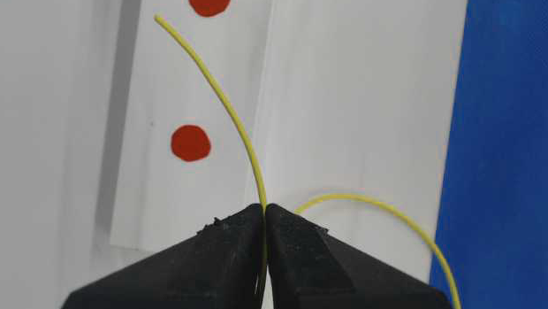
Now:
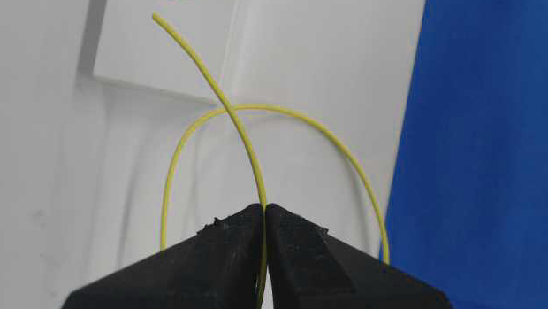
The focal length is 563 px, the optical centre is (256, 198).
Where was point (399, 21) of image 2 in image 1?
[427, 152]
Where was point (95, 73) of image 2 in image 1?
[112, 242]
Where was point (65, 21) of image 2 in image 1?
[78, 180]
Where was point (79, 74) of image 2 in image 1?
[95, 233]
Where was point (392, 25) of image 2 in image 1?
[419, 156]
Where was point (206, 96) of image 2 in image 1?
hidden
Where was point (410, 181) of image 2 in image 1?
out of view
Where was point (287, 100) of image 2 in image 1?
hidden
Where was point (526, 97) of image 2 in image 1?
out of view
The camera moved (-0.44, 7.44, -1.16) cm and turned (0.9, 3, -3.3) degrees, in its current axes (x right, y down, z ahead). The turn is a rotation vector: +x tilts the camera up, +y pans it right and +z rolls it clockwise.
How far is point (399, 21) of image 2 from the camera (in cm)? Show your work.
In image 1: (427, 152)
Lens distortion: small
Corrected for the turn = (427, 152) rotated by (-0.9, -3, 3.3) degrees = (397, 170)
Shift in y = 170 - 21 = 149 px
Pixels from centre = 170 - 198 = -28 px
Depth = (focal length × move down - pixels from centre × move ahead) / shift = (563 × 7.44 - (-28) × (-1.16)) / 149 = (4188.72 - 32.48) / 149 = 4156.24 / 149 = 27.9 cm
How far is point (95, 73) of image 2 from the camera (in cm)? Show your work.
In image 1: (112, 242)
Lens distortion: small
Corrected for the turn = (112, 242) rotated by (-0.9, -3, 3.3) degrees = (77, 242)
Shift in y = 242 - 73 = 169 px
Pixels from centre = 242 - 198 = 44 px
Depth = (focal length × move down - pixels from centre × move ahead) / shift = (563 × 7.44 - 44 × (-1.16)) / 169 = (4188.72 - (-51.04)) / 169 = 4239.76 / 169 = 25.1 cm
